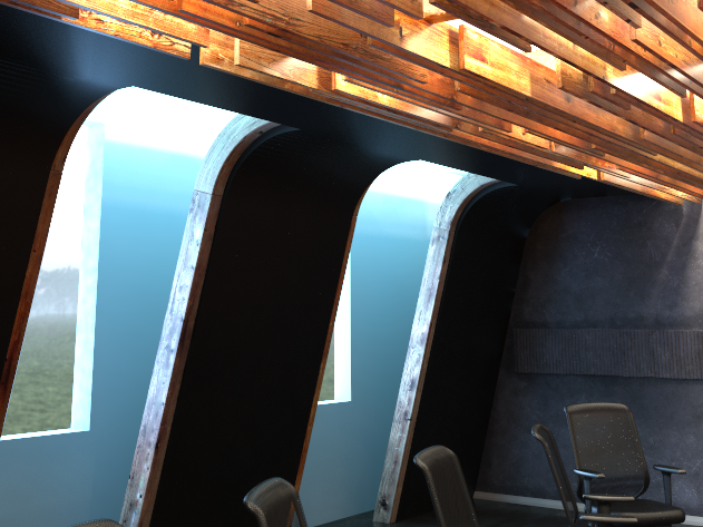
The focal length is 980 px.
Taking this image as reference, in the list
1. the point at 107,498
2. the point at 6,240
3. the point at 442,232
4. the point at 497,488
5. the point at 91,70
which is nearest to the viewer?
the point at 91,70

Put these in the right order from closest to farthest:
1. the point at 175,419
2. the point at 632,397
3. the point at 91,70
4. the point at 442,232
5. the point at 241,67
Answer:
1. the point at 241,67
2. the point at 91,70
3. the point at 175,419
4. the point at 442,232
5. the point at 632,397

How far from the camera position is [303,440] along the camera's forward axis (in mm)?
8070

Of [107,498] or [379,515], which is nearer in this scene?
[107,498]

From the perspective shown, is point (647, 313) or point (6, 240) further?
point (647, 313)

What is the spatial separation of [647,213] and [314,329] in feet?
13.1

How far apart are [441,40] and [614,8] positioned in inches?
38.3

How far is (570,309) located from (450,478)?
222 inches

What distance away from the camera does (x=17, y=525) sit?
6.70 m

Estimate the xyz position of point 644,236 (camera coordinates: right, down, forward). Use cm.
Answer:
(291, -28, 994)

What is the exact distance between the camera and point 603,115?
5.68m

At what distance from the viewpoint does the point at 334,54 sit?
13.3 feet

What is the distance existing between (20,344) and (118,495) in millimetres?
2197

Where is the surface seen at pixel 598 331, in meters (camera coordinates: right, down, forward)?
(2.47, 0.66, 10.16)

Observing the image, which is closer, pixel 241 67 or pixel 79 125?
pixel 241 67

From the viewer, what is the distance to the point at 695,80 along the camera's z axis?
14.9 feet

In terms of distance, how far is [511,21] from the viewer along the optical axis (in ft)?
12.1

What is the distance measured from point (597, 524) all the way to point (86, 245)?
13.2 feet

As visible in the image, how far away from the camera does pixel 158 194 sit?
25.6 ft

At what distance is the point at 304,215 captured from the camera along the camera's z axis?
24.3 ft

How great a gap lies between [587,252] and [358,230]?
2.37 m

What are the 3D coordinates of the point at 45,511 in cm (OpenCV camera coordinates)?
(-207, 165, 689)

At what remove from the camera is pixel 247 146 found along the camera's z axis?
6.55 meters
